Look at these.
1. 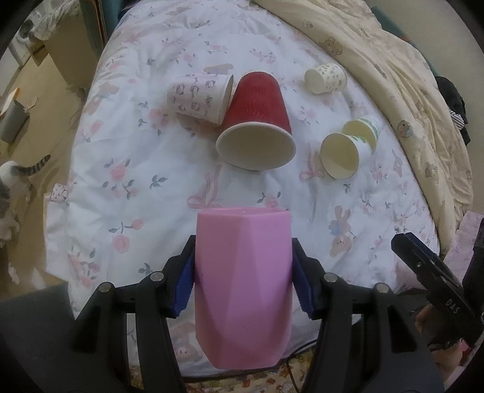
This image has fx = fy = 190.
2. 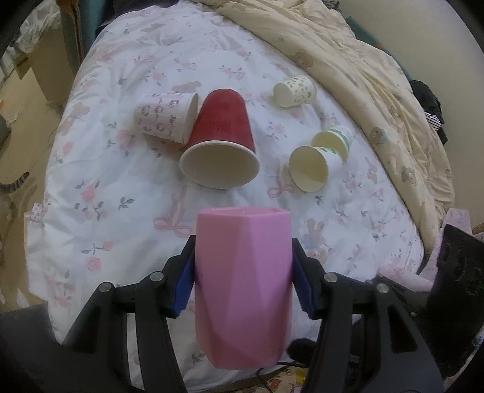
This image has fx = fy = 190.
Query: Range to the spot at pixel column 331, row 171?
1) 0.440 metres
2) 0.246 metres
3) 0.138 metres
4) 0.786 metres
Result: 2) 0.246 metres
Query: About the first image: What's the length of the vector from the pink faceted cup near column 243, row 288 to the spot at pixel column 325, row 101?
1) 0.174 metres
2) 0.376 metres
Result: 2) 0.376 metres
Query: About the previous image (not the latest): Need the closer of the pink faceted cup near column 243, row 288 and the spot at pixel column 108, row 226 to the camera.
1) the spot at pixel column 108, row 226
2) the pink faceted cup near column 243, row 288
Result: 2) the pink faceted cup near column 243, row 288
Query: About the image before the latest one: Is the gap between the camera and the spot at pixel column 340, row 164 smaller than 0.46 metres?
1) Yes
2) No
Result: 1) Yes
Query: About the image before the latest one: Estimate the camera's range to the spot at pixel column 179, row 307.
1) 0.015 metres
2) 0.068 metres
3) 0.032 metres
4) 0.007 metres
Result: 2) 0.068 metres
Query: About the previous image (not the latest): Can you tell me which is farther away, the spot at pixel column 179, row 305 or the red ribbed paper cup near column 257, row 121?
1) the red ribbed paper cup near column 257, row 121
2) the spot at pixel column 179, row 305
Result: 1) the red ribbed paper cup near column 257, row 121
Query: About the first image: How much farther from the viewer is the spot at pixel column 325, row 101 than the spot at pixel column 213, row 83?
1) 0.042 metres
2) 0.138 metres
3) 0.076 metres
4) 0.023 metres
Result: 2) 0.138 metres
